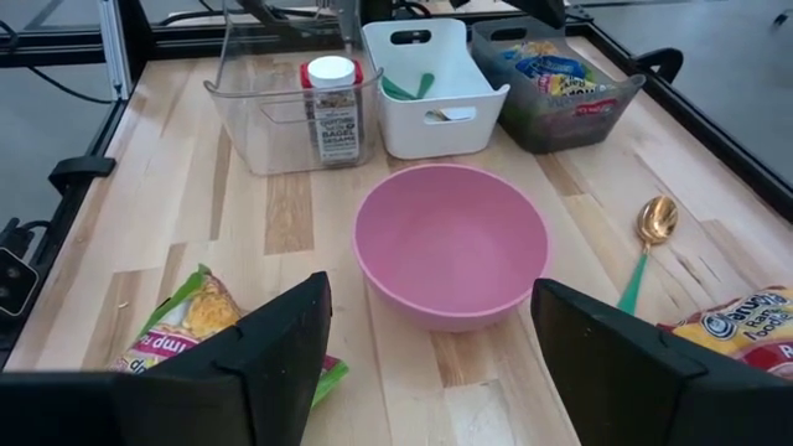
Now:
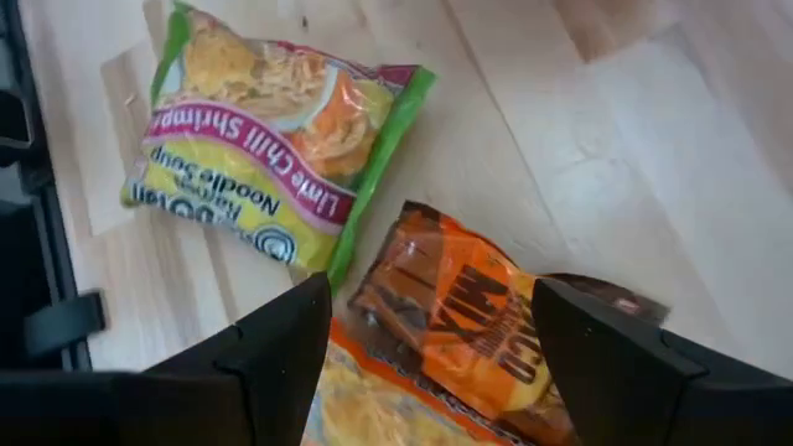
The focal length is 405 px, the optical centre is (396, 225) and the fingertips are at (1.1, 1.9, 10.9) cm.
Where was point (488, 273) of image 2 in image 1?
out of view
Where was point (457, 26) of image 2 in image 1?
[370, 322]
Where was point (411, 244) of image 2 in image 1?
out of view
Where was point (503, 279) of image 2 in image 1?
out of view
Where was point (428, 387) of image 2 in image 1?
out of view
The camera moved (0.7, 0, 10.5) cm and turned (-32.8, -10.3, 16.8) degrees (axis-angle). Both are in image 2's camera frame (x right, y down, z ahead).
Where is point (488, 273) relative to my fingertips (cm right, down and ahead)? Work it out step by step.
Same point in image 1: out of view, so can't triangulate
Depth: about 16.8 cm
Right of the camera = (x - centre x) * depth / focal length = (488 - 396) * 16.8 / 405 = 3.8 cm
Down from the camera = (y - centre y) * depth / focal length = (273 - 225) * 16.8 / 405 = 2.0 cm
From the fingertips = (right, down, depth) - fingertips = (3.8, 2.0, 16.8) - (1.1, 1.9, 10.9) = (2.7, 0.1, 5.9) cm
Between the fingers? no
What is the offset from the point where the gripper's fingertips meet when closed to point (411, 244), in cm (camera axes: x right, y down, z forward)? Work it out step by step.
Same point in image 1: out of view, so can't triangulate
Depth: about 17.1 cm
Right of the camera = (x - centre x) * depth / focal length = (411 - 396) * 17.1 / 405 = 0.6 cm
Down from the camera = (y - centre y) * depth / focal length = (244 - 225) * 17.1 / 405 = 0.8 cm
From the fingertips = (right, down, depth) - fingertips = (0.6, 0.8, 17.1) - (1.1, 1.9, 10.9) = (-0.5, -1.1, 6.2) cm
Between the fingers? no
